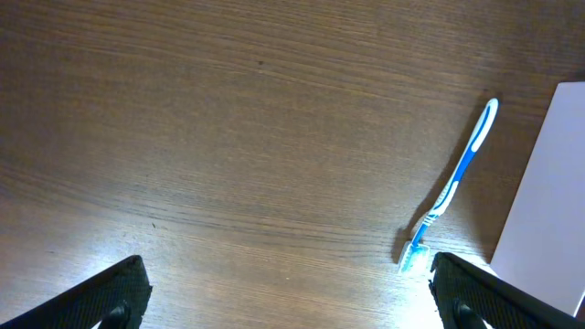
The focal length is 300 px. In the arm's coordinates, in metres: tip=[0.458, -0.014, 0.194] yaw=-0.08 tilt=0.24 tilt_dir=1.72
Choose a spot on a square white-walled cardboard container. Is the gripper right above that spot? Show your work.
Square white-walled cardboard container: pixel (539, 256)
Spot straight below the gripper: (304, 154)
Offset right in the picture ≈ 0.195 m
Offset up in the picture ≈ -0.069 m
Picture right, in the arm's axes = (cos(yaw), sin(yaw)) = (cos(-0.08), sin(-0.08)) = (0.997, -0.080)
Picture up, in the arm's axes = (-sin(yaw), cos(yaw)) = (0.080, 0.997)
Move = offset right × picture right + offset up × picture up = 0.195 × (0.997, -0.080) + (-0.069) × (0.080, 0.997) = (0.189, -0.084) m
Target = tip + move = (0.458, -0.014) + (0.189, -0.084) = (0.647, -0.098) m
Length of the move = √(0.189² + (-0.084)²) = 0.207 m
Lined up (within 0.02 m)? 0.207 ≥ 0.02, so no
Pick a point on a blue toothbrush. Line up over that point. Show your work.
Blue toothbrush: pixel (415, 255)
Spot straight below the gripper: (304, 154)
Offset right in the picture ≈ 0.115 m
Offset up in the picture ≈ -0.101 m
Picture right, in the arm's axes = (cos(yaw), sin(yaw)) = (cos(-0.08), sin(-0.08)) = (0.997, -0.080)
Picture up, in the arm's axes = (-sin(yaw), cos(yaw)) = (0.080, 0.997)
Move = offset right × picture right + offset up × picture up = 0.115 × (0.997, -0.080) + (-0.101) × (0.080, 0.997) = (0.107, -0.110) m
Target = tip + move = (0.458, -0.014) + (0.107, -0.110) = (0.565, -0.124) m
Length of the move = √(0.107² + (-0.110)²) = 0.153 m
Lined up already (within 0.02 m)? 0.153 ≥ 0.02, so no
